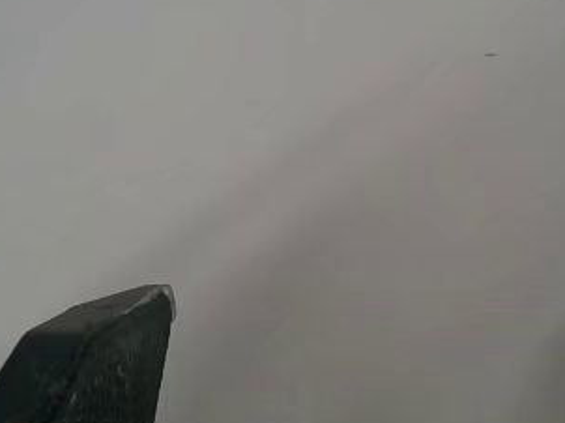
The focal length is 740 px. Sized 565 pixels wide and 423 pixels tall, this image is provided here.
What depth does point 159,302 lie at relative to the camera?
100mm

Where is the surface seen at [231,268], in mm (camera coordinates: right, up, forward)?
(-9, -11, 142)

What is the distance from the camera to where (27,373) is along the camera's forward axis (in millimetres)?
72

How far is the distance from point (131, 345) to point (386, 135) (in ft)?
0.261

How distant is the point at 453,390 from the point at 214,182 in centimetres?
6.3

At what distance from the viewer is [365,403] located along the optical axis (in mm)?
125

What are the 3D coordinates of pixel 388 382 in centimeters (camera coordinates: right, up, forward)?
(1.9, -3.0, 12.7)

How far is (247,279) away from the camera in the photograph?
14.0 cm

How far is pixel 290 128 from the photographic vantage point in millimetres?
154

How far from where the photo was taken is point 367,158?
148 mm

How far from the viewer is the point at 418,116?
150 millimetres

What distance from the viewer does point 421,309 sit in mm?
132

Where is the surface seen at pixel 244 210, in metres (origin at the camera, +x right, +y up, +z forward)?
(-0.007, 0.000, 0.147)

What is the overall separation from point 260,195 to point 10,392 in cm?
8.4

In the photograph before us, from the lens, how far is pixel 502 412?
120mm
